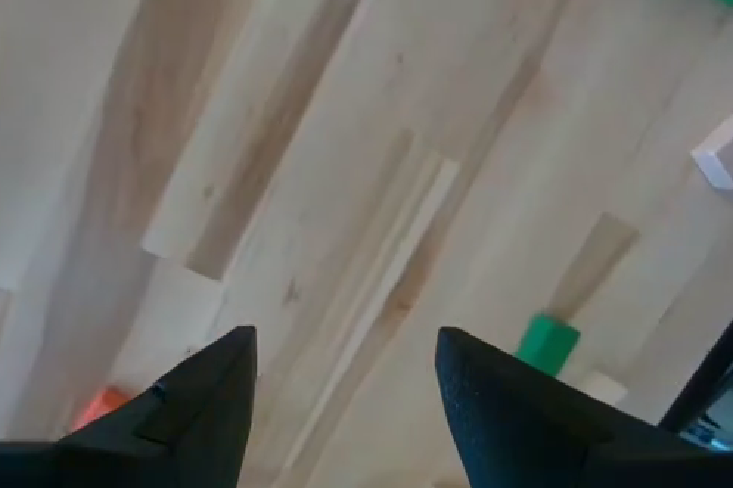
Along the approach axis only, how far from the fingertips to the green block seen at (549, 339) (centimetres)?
15.8 centimetres.

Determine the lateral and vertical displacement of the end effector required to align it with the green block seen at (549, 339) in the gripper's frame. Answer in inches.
Right 5.2 inches and down 3.2 inches.

